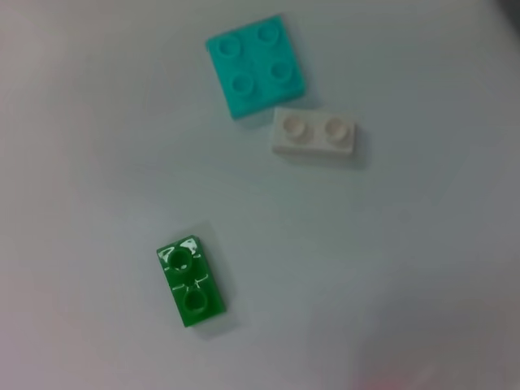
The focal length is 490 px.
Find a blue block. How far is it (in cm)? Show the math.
Location: (255, 62)
Endpoints: (242, 26), (271, 106)
Apparent size = √((271 − 242)² + (106 − 26)²) = 85 px
True size ≈ 3.4 cm
Distance = focal length × true size ÷ apparent size = 490 × 3.4 ÷ 85 = 19.6 cm
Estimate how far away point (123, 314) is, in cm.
18.9
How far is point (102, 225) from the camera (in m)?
0.20
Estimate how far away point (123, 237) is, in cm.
19.4
